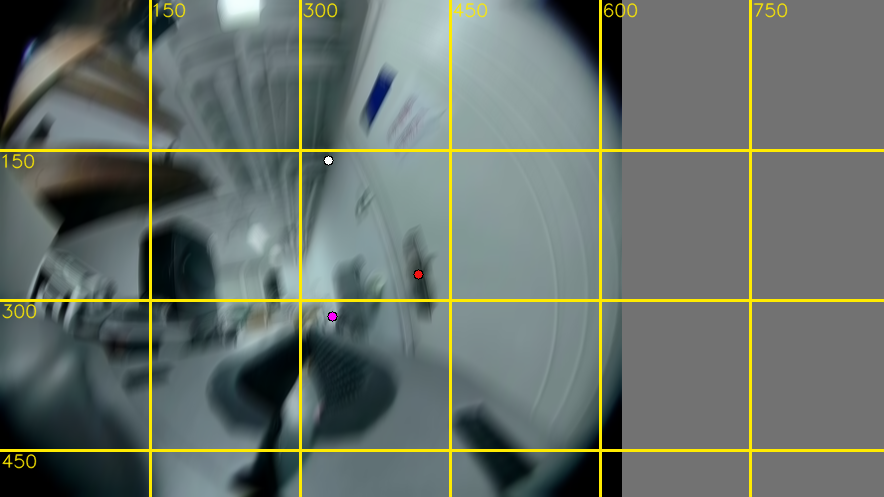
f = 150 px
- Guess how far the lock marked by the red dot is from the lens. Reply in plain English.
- The camera is 53 cm from the lock marked by the red dot.
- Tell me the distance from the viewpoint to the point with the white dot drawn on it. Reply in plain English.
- Depth: 149 cm.
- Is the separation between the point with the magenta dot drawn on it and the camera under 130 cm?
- No.
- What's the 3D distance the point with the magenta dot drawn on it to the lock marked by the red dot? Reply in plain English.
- About 269 cm, straight-line.
